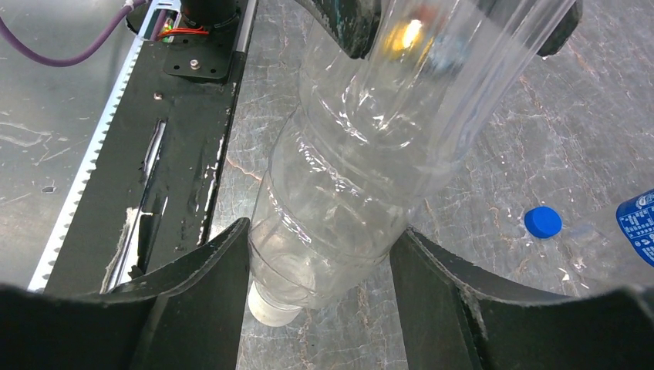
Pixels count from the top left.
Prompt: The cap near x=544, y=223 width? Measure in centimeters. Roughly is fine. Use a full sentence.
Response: In reality, the cap near x=544, y=223 is 3 cm wide.

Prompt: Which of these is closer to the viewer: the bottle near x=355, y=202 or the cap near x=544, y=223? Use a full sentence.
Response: From the camera's viewpoint, the closer of the bottle near x=355, y=202 and the cap near x=544, y=223 is the bottle.

